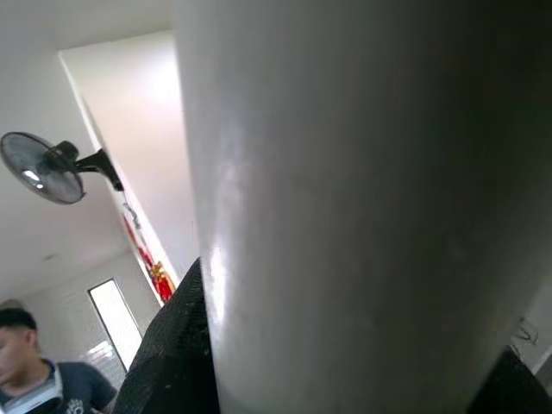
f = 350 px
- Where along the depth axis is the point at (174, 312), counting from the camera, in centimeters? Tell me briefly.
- 6.7 centimetres from the camera.
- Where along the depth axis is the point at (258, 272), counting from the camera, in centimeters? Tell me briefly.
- 5.5 centimetres from the camera.
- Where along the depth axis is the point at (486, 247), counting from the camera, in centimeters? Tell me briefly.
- 5.1 centimetres from the camera.
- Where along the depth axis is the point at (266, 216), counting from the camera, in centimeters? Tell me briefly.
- 5.2 centimetres from the camera.
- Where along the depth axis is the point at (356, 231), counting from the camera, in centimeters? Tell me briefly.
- 4.9 centimetres from the camera.
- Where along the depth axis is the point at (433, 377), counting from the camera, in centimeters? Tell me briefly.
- 6.0 centimetres from the camera.
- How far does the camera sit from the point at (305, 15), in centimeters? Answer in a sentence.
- It's roughly 4.2 centimetres from the lens.
